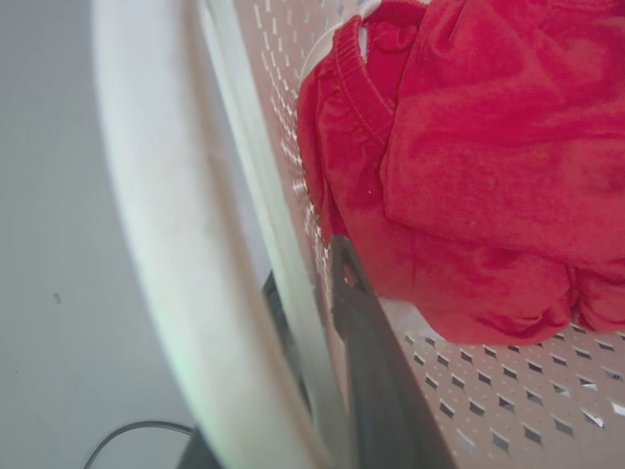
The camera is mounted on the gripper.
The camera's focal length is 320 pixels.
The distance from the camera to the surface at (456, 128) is 16.7 cm.
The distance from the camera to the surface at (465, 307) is 18.8 cm.
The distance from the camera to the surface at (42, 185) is 41.0 cm.
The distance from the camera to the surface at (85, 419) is 41.8 cm.
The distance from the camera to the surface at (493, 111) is 16.6 cm.
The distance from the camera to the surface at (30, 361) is 41.4 cm.
